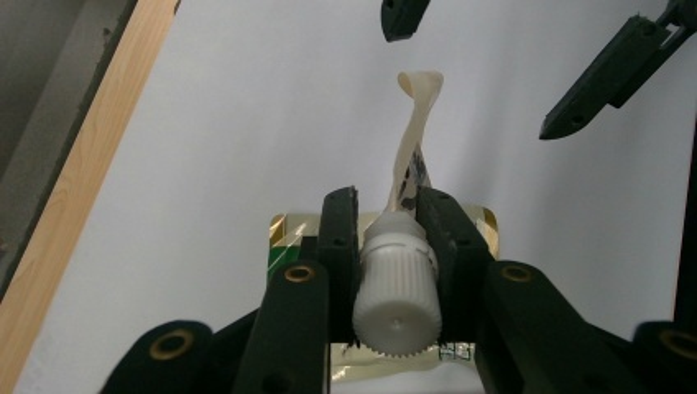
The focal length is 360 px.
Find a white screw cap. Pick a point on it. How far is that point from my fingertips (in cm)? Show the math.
Where the fingertips would meet: pixel (379, 220), depth ≈ 11.4 cm
White screw cap: pixel (395, 307), depth ≈ 7.5 cm
Forward = object depth - fingertip depth = 7.5 - 11.4 = -3.9 cm
Right of the fingertips ≈ 0.0 cm
Down from the fingertips ≈ 1.6 cm
Distance = √(forward² + right² + down²) = √((-3.9)² + 0.0² + 1.6²) = 4.2 cm
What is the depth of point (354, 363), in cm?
26.5
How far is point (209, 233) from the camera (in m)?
0.326
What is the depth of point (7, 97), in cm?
132.3
